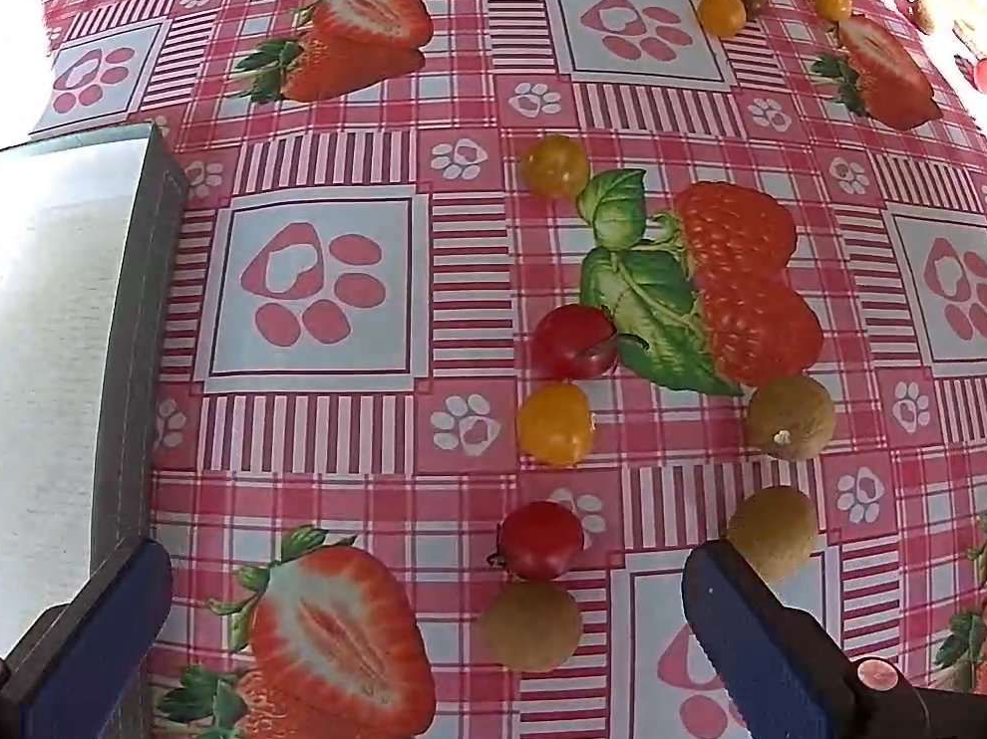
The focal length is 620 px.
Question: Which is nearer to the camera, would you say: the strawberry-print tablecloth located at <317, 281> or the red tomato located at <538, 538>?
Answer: Should be the red tomato.

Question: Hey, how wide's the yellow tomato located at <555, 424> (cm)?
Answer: Roughly 2.1 centimeters.

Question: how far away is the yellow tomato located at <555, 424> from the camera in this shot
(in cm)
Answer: The camera is 15.8 centimeters from the yellow tomato located at <555, 424>.

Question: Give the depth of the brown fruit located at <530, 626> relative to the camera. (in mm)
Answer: Looks like 143 millimeters.

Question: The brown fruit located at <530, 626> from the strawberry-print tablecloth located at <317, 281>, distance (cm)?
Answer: 12.2 centimeters

